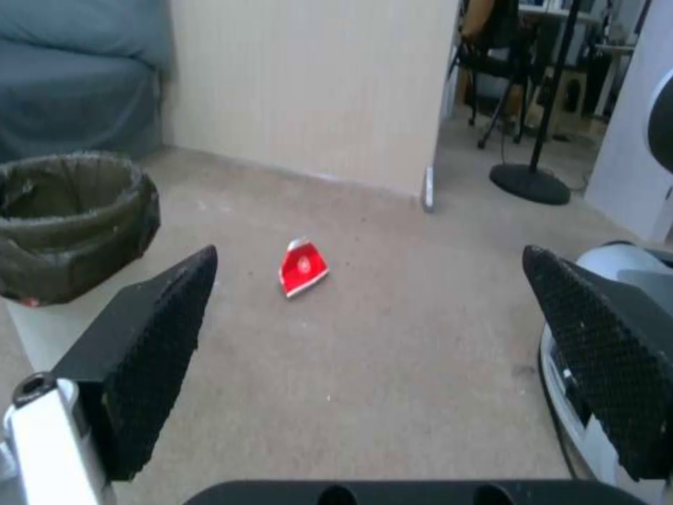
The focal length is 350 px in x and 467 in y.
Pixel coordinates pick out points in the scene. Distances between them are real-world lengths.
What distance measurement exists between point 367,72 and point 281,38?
1.217 feet

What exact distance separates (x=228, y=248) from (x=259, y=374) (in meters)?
0.428

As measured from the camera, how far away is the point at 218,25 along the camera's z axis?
147.1cm

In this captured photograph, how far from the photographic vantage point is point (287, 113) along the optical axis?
156.5 cm

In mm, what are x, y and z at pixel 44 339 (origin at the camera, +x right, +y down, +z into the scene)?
(-482, 107, 574)

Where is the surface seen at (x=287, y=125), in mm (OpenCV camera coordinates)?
(-224, -434, 1586)

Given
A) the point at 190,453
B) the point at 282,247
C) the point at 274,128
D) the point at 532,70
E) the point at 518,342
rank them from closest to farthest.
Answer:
the point at 190,453
the point at 518,342
the point at 282,247
the point at 274,128
the point at 532,70

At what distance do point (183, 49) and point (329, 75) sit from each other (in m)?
0.660

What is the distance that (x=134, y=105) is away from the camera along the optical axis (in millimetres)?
1397

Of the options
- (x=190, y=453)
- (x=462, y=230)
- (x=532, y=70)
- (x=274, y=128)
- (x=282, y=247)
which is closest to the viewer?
(x=190, y=453)

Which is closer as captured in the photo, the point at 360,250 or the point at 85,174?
the point at 85,174

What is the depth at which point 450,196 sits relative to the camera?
1.614m

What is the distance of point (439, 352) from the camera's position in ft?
2.628

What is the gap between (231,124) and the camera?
5.367 feet

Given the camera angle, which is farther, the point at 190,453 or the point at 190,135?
the point at 190,135

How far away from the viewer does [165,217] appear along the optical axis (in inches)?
44.59

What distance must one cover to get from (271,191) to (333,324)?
69.9 centimetres

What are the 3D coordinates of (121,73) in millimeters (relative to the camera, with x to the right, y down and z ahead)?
(-821, -513, 1329)

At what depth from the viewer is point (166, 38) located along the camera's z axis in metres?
1.485

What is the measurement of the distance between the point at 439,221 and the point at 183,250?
92.8cm

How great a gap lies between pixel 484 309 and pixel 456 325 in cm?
12.8

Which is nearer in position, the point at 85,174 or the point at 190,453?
the point at 190,453

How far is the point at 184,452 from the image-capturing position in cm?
55.6
